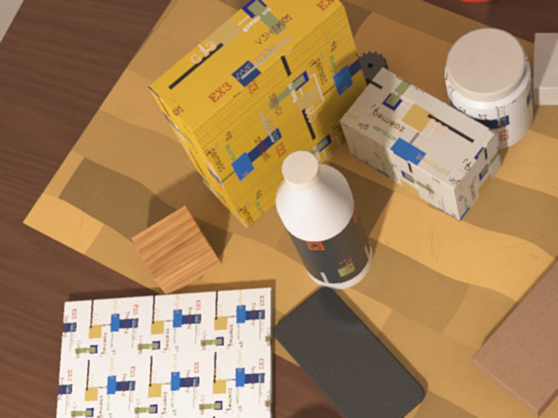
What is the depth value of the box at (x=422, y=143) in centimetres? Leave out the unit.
121
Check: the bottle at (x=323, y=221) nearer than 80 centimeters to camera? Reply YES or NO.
NO
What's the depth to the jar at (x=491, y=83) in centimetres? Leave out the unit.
118
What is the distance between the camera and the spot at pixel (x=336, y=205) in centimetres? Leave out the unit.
112
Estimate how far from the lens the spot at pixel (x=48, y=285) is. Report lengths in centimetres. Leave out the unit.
131
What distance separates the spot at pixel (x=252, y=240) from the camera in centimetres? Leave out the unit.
129
